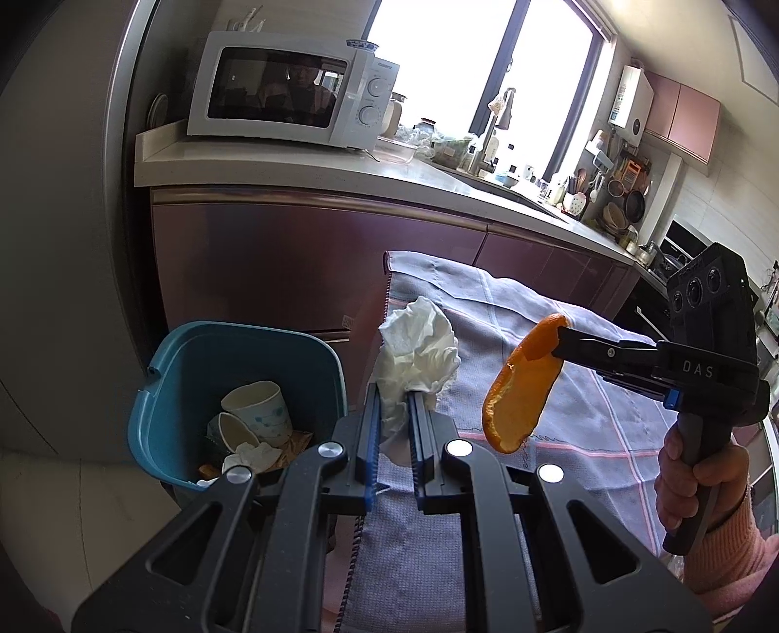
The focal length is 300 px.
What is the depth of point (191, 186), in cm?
36.5
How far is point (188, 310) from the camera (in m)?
0.500
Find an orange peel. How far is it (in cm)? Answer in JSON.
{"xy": [524, 390], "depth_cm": 16.3}
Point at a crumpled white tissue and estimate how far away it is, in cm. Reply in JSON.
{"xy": [417, 352], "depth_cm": 12.3}
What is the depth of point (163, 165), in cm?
31.5
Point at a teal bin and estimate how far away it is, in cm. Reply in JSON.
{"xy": [166, 404], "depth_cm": 22.7}
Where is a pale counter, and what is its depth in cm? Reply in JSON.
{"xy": [341, 168], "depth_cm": 47.1}
